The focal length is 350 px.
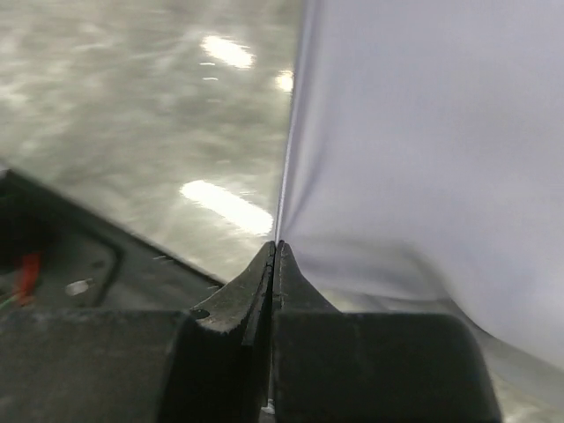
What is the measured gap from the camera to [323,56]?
8.85 inches

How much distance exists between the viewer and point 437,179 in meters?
0.227

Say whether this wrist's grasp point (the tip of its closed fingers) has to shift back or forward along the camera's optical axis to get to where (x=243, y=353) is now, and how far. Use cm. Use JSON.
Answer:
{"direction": "back", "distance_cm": 9.7}

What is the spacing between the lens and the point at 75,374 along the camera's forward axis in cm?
3.0

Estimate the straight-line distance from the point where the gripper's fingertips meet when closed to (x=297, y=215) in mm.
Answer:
94

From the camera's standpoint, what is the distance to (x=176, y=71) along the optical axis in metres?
0.250

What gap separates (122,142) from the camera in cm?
26.1

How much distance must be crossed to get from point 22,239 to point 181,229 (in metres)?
0.124

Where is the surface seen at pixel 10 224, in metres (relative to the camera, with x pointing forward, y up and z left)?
(0.256, -0.011, 0.209)

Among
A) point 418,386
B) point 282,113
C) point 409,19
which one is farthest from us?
point 282,113

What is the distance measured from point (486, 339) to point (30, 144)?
372mm

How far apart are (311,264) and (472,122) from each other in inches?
5.56

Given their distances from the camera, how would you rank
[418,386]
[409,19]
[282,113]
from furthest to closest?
[282,113] → [409,19] → [418,386]

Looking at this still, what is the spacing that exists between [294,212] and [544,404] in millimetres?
226

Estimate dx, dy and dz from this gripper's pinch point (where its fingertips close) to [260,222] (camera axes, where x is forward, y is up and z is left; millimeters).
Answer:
(106, 9, 16)

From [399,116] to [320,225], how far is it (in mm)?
89

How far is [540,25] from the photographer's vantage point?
204 millimetres

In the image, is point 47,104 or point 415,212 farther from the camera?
point 47,104

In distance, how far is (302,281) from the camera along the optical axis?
0.329 ft

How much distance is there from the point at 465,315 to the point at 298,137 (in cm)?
16.7

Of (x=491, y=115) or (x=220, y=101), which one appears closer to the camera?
(x=491, y=115)

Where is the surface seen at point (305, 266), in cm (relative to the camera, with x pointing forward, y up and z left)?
(24.5, -4.0, -1.1)

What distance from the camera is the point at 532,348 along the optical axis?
230mm

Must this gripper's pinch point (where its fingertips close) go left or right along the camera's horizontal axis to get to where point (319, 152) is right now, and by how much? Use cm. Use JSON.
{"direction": "right", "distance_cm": 2.6}

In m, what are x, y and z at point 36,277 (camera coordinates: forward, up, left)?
(0.271, -0.053, 0.200)

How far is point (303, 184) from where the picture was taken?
239mm

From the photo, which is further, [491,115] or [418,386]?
[491,115]
